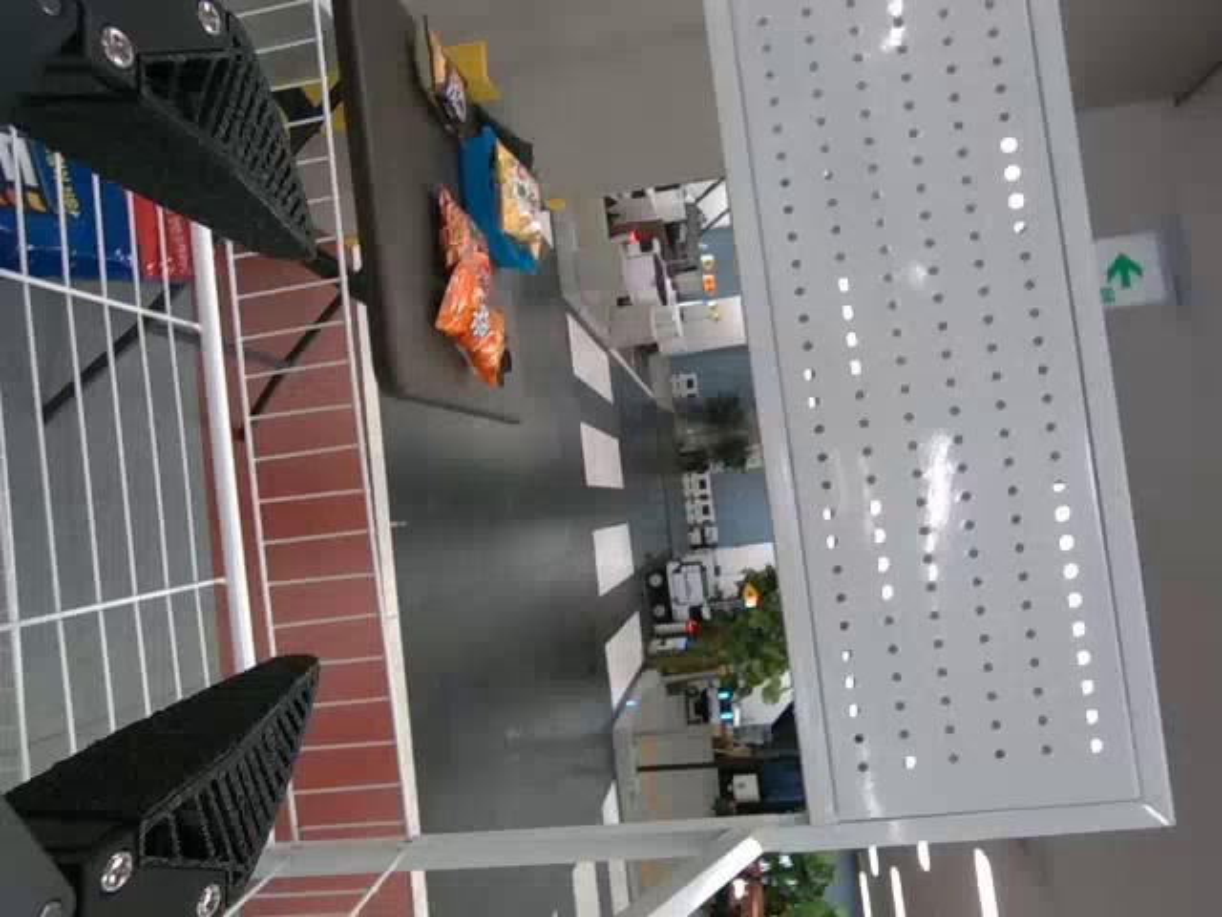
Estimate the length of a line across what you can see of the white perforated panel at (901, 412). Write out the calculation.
Physical span ≈ 18.7 cm
Endpoints: (765, 431), (1112, 385)
Span in the image = √((1112 − 765)² + (431 − 385)²) = 350 px
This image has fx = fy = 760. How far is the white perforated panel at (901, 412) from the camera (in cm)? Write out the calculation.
Depth = focal length × physical span / span in the image = 760 × 18.7 / 350 = 40.6 cm
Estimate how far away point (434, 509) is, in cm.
322.3
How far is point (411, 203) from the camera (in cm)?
132.4
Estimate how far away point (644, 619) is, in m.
7.97
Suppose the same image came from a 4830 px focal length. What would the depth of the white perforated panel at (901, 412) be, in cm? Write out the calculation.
Depth = focal length × physical span / span in the image = 4830 × 18.7 / 350 = 258.1 cm
